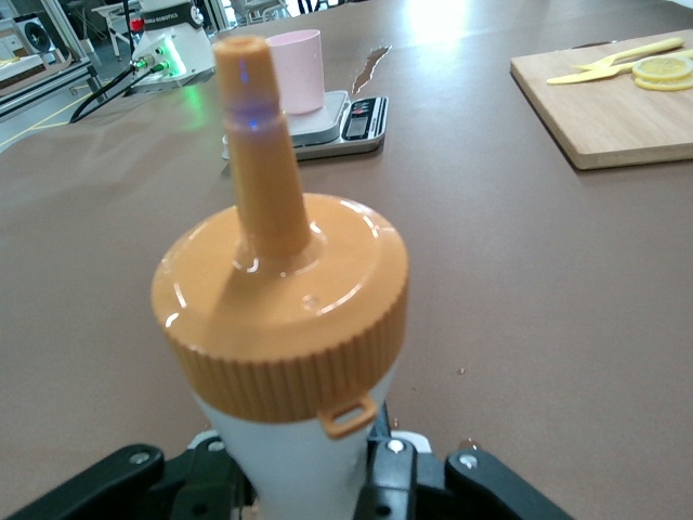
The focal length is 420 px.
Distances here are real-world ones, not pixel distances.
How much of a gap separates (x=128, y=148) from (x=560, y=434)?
0.705 m

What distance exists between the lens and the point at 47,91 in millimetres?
1581

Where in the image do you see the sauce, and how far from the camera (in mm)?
(284, 337), 70 mm

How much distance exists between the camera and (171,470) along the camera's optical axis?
0.368 ft

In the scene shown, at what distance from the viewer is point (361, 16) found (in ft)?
4.080

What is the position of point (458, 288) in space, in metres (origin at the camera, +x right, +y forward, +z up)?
(0.076, 0.292, -0.019)

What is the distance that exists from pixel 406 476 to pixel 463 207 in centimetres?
29.6

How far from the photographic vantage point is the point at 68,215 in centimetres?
51.2

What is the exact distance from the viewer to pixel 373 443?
0.121 metres

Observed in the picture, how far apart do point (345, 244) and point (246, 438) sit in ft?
0.145

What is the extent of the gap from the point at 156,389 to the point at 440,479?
0.221 meters

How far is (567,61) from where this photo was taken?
566 mm

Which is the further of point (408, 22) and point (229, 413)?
point (408, 22)

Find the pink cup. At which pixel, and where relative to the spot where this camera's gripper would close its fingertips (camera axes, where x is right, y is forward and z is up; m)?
[295,70], offset (-0.052, 0.323, 0.282)

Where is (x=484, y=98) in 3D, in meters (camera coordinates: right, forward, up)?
(0.181, 0.557, 0.219)

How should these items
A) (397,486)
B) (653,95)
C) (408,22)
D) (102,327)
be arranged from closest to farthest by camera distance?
1. (397,486)
2. (102,327)
3. (653,95)
4. (408,22)

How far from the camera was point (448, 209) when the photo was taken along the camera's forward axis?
36.9cm

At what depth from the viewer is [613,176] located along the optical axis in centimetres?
36.3

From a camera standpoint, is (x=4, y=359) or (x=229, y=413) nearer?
(x=229, y=413)
